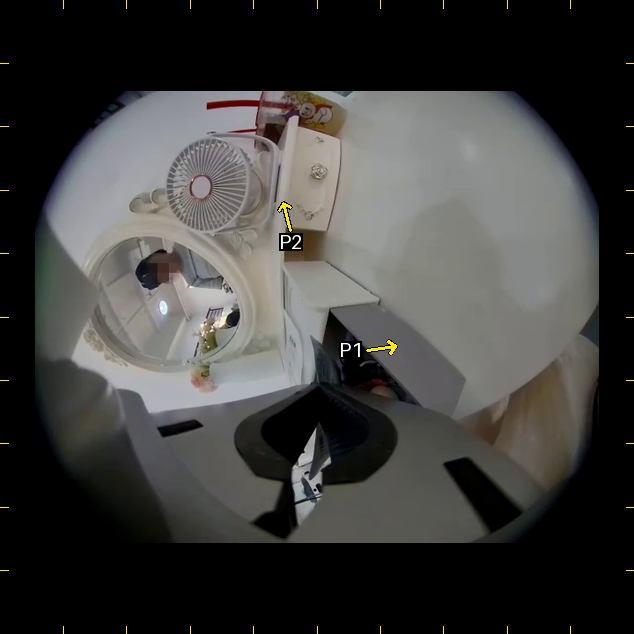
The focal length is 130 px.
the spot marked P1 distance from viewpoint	0.093 metres
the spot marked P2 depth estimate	0.141 metres
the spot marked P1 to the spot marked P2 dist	0.210 metres
